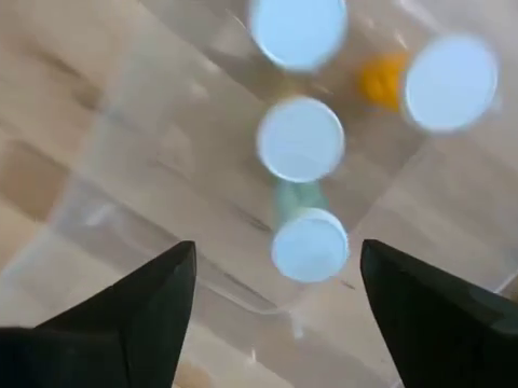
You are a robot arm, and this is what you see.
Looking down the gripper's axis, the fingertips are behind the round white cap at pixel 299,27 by 10 mm.
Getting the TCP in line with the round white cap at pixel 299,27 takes 3 mm to the right and 65 mm up.
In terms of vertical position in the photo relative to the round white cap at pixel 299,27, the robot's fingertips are further down.
